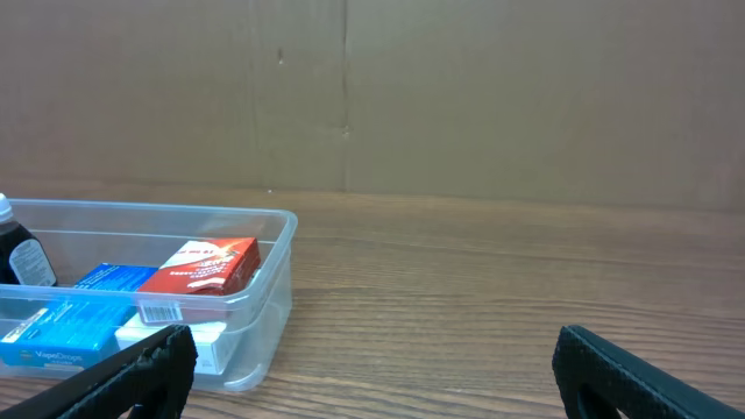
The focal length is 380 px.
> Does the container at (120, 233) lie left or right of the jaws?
Left
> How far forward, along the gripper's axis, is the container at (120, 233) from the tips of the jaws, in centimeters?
Approximately 26.1 centimeters
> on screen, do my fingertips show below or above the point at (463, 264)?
Below
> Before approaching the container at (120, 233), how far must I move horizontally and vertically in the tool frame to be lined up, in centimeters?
25.4 centimeters to the left, 11.0 centimeters down
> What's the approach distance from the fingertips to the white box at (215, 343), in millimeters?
Approximately 133 millimeters
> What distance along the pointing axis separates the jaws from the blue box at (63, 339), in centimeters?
Approximately 14.7 centimeters
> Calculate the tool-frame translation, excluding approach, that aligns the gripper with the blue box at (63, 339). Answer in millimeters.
237 millimeters to the left, 141 millimeters down
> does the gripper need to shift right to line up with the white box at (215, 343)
Nope
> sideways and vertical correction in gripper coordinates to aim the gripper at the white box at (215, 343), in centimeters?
11.1 centimeters to the left, 13.0 centimeters down
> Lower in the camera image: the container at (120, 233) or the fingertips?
The fingertips
